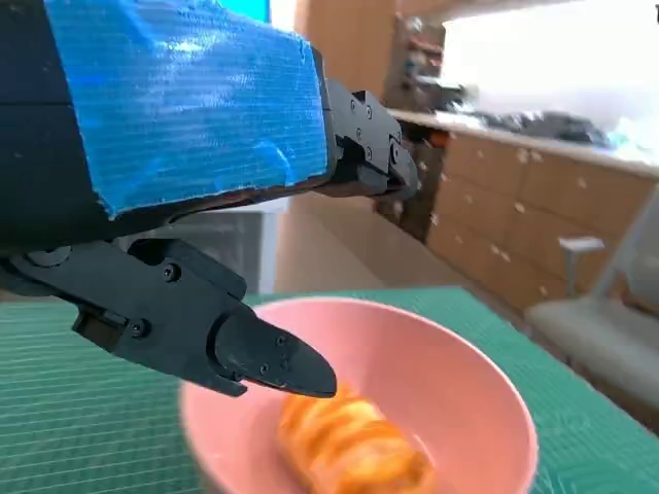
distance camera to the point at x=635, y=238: 1.32 m.
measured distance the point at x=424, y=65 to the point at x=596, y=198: 1.96 m.
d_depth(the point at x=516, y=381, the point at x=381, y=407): 0.10 m.
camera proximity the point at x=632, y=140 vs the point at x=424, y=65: The point at x=632, y=140.
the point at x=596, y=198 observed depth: 1.64 m.
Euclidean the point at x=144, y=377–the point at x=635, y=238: 1.53 m.
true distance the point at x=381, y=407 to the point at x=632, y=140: 2.02 m.
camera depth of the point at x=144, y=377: 0.35 m.
